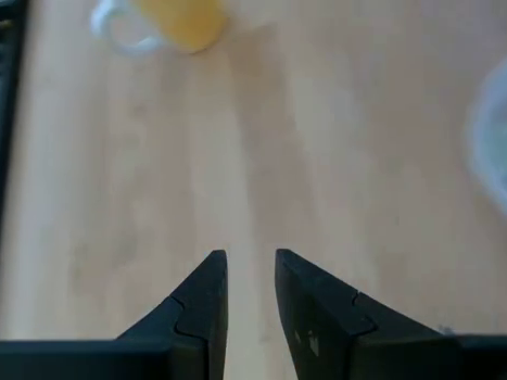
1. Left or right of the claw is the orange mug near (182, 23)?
left
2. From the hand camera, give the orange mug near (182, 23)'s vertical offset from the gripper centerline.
up by 9 cm
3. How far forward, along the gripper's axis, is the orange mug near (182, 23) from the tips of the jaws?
23 cm
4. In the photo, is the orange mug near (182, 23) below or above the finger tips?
above
